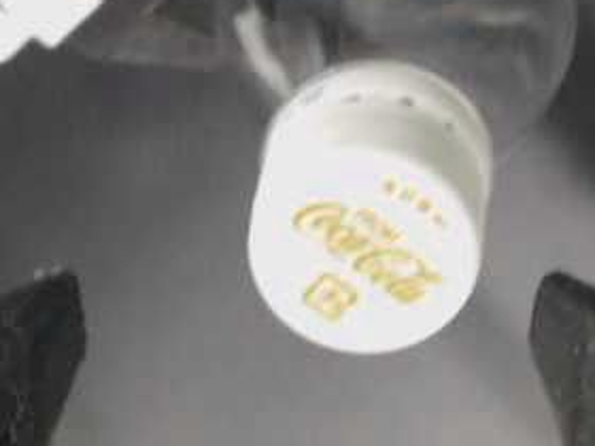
the spot at column 126, row 370 or the spot at column 379, row 202 in front: the spot at column 379, row 202
the spot at column 113, row 92 depth: 39.9 cm
farther from camera (the spot at column 147, row 56 vs the spot at column 132, row 134): the spot at column 132, row 134
the spot at column 307, row 364 depth estimate: 43.5 cm
estimated 3D distance, the spot at column 379, row 202 to the spot at column 126, row 370: 27.9 cm
straight-line distance the spot at column 113, row 92 to the spot at column 147, row 56: 10.8 cm
the spot at column 358, row 396 depth from viewpoint: 43.8 cm
